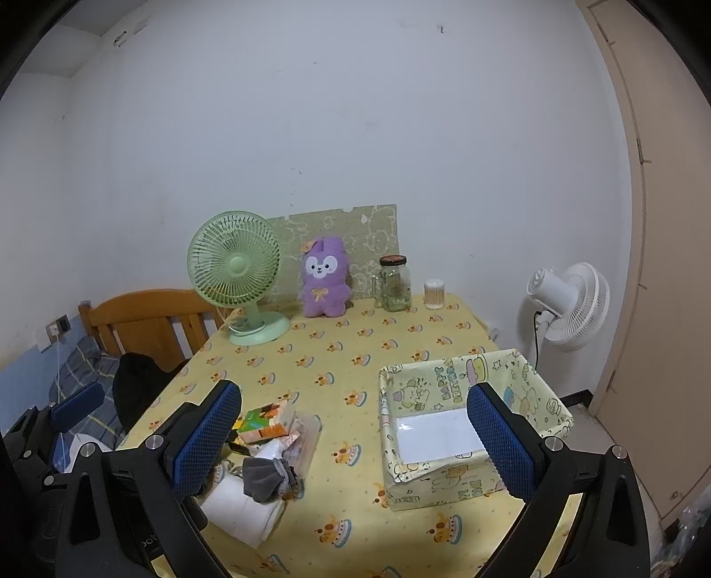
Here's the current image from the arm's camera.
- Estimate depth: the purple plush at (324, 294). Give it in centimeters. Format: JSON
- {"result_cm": 73.1}
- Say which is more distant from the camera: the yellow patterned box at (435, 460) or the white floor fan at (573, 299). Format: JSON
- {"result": "white floor fan"}
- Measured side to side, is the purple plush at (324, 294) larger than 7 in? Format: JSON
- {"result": false}
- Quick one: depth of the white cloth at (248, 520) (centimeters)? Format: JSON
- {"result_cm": 21.1}
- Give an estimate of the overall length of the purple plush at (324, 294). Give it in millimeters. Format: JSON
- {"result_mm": 222}
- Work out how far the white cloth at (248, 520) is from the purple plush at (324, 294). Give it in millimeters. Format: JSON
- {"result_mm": 584}
